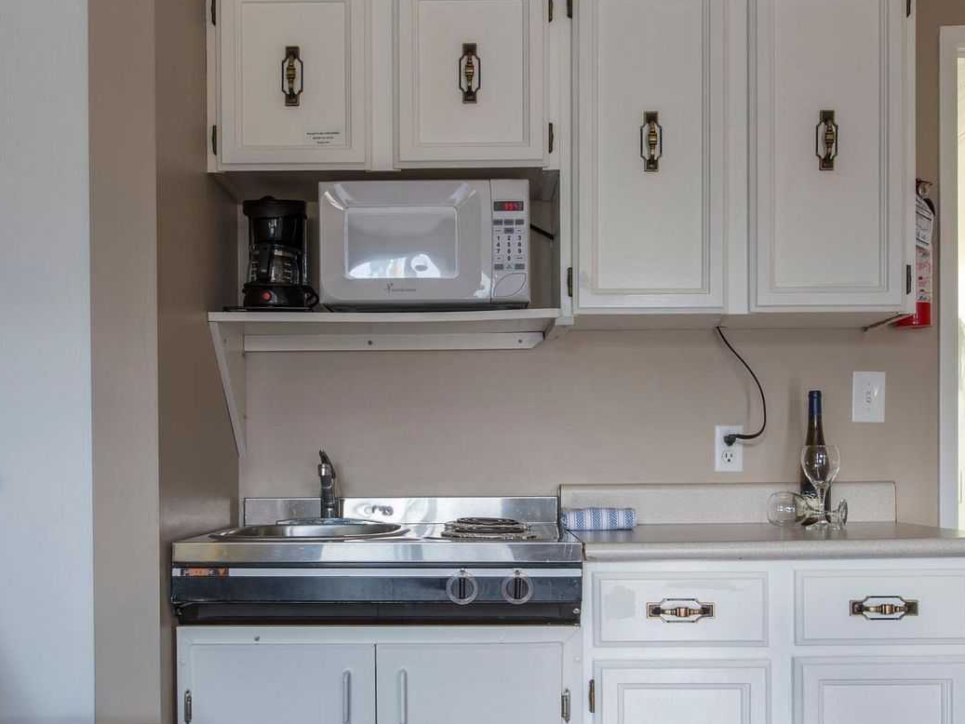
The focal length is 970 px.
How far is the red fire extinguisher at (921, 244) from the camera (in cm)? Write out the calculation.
Edge pixels: (932, 182), (907, 329)
Real size ≈ 35.6 cm
Size in the image = √((932 − 907)² + (329 − 182)²) = 149 px
Depth = focal length × real size ÷ size in the image = 970 × 35.6 ÷ 149 = 231.8 cm
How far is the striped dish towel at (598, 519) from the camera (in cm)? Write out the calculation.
Edge pixels: (561, 519), (636, 517)
Real size ≈ 18.0 cm
Size in the image = √((636 − 561)² + (519 − 517)²) = 75 px
Depth = focal length × real size ÷ size in the image = 970 × 18.0 ÷ 75 = 232.8 cm
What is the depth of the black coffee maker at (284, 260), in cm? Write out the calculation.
Edge pixels: (277, 198), (277, 309)
Real size ≈ 25.5 cm
Size in the image = 309 − 198 = 111 px
Depth = focal length × real size ÷ size in the image = 970 × 25.5 ÷ 111 = 222.8 cm
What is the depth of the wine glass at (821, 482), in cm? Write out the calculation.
Edge pixels: (820, 444), (825, 527)
Real size ≈ 20.0 cm
Size in the image = √((825 − 820)² + (527 − 444)²) = 83 px
Depth = focal length × real size ÷ size in the image = 970 × 20.0 ÷ 83 = 233.7 cm
